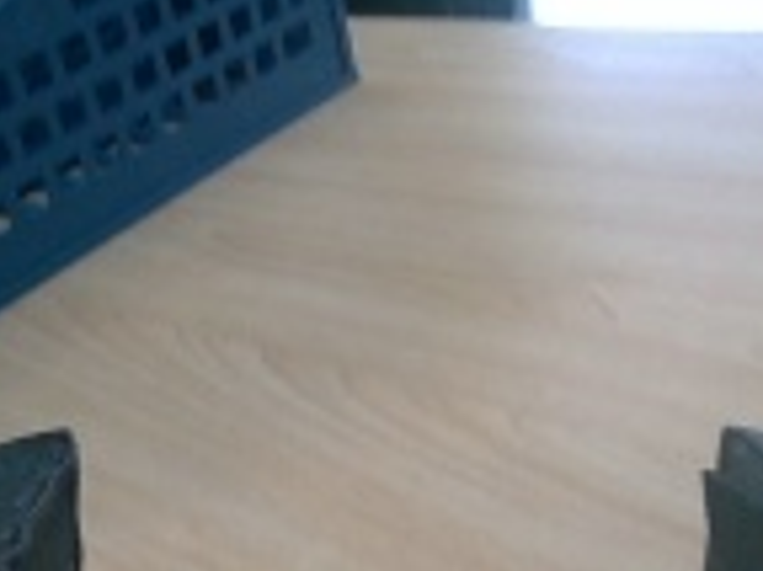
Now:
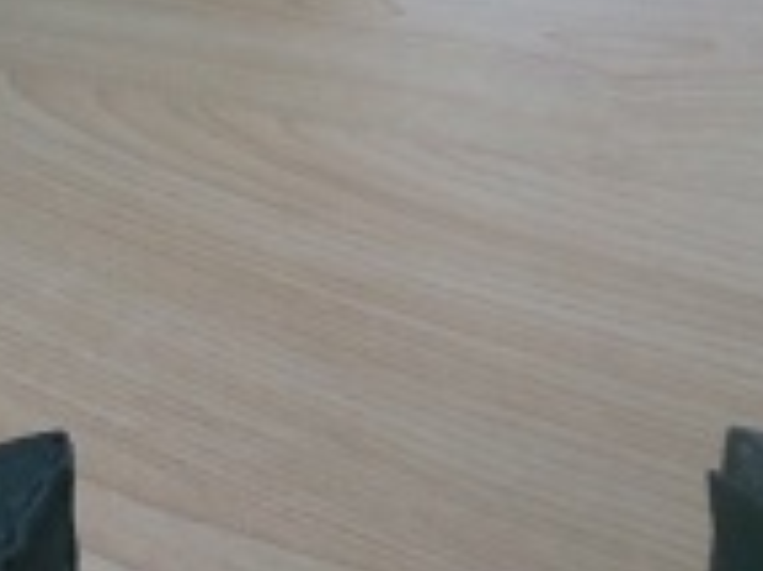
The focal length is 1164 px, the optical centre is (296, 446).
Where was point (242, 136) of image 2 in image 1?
[474, 428]
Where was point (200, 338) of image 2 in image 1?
out of view
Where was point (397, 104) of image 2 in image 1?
[615, 407]
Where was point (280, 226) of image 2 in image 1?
[512, 519]
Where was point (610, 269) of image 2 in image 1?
out of view
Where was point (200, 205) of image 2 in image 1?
[438, 492]
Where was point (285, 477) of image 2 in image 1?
out of view
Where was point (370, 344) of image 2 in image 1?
out of view
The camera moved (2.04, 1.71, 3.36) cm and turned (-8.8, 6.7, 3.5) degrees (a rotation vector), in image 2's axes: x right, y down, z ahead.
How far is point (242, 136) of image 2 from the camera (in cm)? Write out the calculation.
In image 1: (474, 428)
Lens distortion: small
With the camera's turn undone = (474, 428) rotated by (8.8, -6.7, -3.5) degrees = (331, 242)
Parallax in y = 242 - 136 = 106 px
Pixels from centre = 242 - 446 = -204 px
Depth = (focal length · move down - pixels from centre · move ahead) / parallax = (1164 · 1.71 - (-204) · 3.36) / 106 = (1990.44 - (-685.44)) / 106 = 2675.88 / 106 = 25.2 cm
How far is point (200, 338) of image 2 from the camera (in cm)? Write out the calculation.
In image 1: out of view, so can't triangulate
Depth by eye ≈ 20.8 cm
